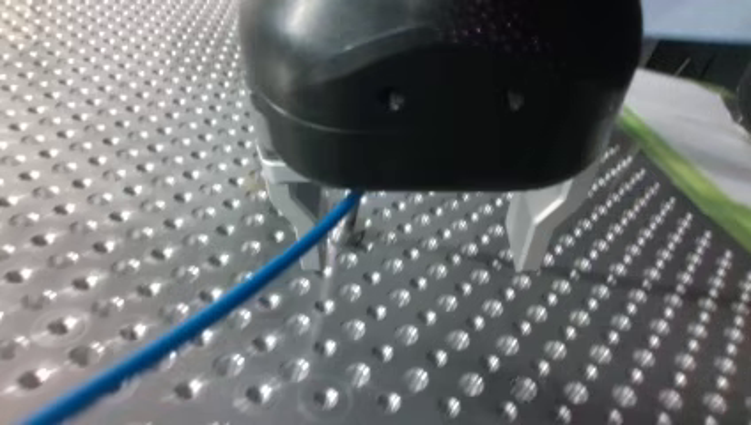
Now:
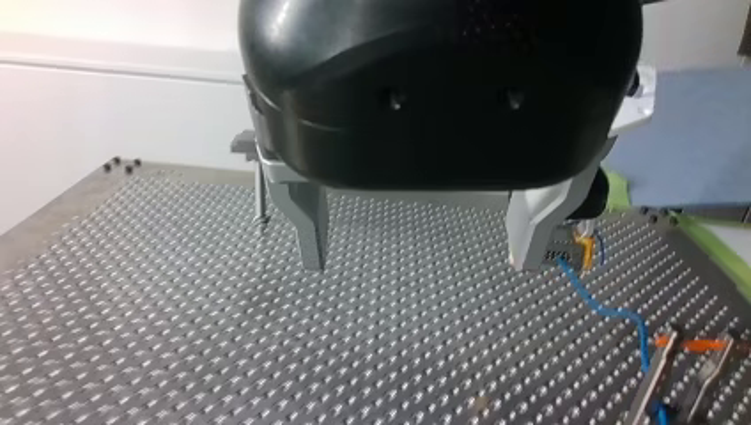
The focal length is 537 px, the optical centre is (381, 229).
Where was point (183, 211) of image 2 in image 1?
out of view
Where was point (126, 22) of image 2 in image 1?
out of view
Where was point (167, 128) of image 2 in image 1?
out of view
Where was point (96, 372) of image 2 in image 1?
out of view
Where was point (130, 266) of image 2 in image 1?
out of view
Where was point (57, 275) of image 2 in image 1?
out of view
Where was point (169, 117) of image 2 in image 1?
out of view
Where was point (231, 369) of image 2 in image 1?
out of view
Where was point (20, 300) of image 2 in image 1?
out of view
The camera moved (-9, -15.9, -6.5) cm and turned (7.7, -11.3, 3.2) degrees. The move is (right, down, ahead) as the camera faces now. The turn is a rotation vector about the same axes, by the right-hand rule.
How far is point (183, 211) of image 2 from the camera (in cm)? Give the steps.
Same point in image 1: out of view, so can't triangulate
Estimated depth ≈ 65.6 cm
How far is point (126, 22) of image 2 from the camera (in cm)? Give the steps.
Same point in image 1: out of view, so can't triangulate
Estimated depth ≈ 124.4 cm
